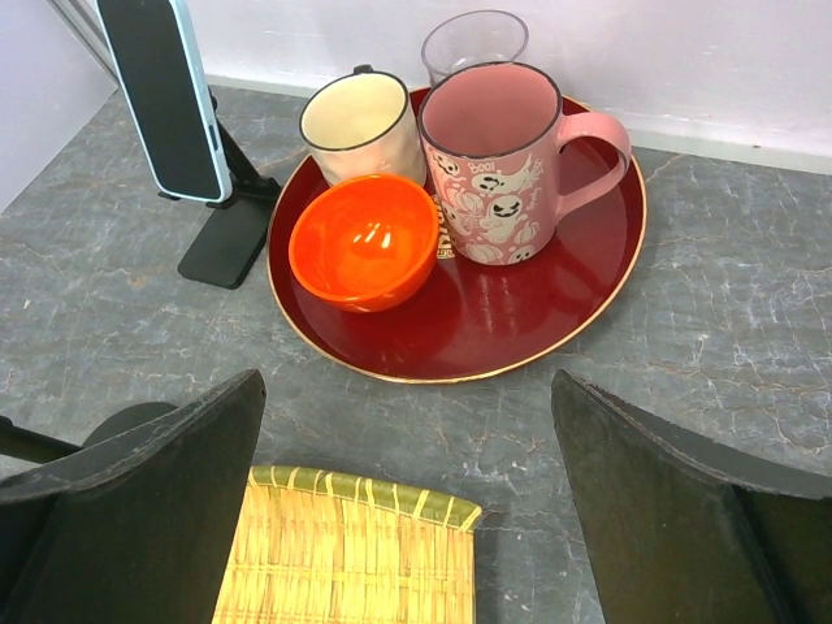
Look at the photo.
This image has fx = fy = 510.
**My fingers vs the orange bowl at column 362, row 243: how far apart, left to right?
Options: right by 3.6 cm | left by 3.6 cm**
left by 3.6 cm

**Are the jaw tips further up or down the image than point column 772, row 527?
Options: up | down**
up

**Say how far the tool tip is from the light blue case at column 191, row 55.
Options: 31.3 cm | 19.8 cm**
31.3 cm

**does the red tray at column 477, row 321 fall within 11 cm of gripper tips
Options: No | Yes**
No

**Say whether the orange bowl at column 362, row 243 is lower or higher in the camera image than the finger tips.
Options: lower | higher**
higher

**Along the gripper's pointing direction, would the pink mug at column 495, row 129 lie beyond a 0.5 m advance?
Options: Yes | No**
No

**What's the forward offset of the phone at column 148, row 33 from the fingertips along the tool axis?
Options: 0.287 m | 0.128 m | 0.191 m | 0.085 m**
0.287 m

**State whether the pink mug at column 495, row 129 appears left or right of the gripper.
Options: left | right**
right

